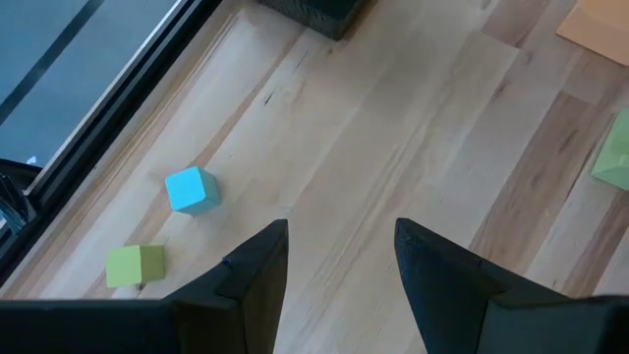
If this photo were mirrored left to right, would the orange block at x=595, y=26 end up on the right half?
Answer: no
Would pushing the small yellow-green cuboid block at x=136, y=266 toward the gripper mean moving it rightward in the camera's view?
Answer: yes
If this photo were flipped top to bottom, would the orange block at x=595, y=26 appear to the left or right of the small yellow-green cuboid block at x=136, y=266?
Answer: right
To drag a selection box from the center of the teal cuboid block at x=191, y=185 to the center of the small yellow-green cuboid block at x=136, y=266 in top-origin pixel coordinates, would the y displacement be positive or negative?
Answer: positive
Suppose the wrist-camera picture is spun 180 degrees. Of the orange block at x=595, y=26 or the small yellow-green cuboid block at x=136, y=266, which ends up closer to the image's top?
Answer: the small yellow-green cuboid block
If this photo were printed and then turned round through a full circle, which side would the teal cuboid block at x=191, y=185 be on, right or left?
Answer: left
